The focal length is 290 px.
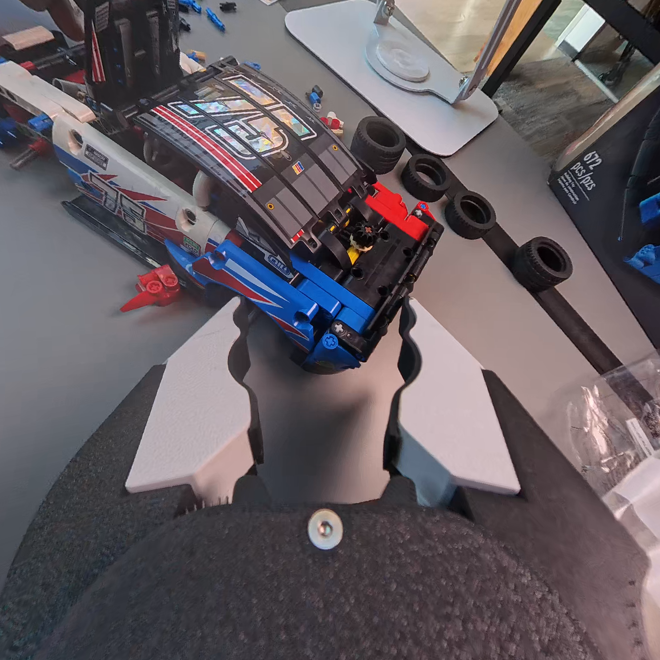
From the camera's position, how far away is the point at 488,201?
25.7cm

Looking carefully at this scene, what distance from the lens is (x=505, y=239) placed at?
0.877 feet

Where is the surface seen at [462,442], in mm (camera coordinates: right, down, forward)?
(31, 26, 69)

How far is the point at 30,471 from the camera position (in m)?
0.12

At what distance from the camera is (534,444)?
2.71 inches

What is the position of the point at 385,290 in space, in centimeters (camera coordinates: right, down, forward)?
(2.8, -2.0, 15.0)

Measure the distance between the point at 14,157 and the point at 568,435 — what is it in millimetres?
393

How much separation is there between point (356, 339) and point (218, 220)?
0.09 m

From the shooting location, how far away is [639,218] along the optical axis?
261mm

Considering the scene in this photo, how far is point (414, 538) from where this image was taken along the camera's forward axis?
4.9 cm

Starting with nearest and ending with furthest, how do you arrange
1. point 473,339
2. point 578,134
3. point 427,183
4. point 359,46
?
1. point 473,339
2. point 427,183
3. point 359,46
4. point 578,134

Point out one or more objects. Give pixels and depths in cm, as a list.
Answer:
- box (620, 187): 26.9 cm

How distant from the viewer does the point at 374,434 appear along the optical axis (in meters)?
0.17

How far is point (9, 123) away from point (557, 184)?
45.3 centimetres

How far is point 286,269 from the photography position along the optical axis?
0.14m

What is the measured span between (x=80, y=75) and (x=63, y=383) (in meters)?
0.17

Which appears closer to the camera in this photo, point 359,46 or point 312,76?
point 312,76

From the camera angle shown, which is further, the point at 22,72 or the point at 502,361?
the point at 502,361
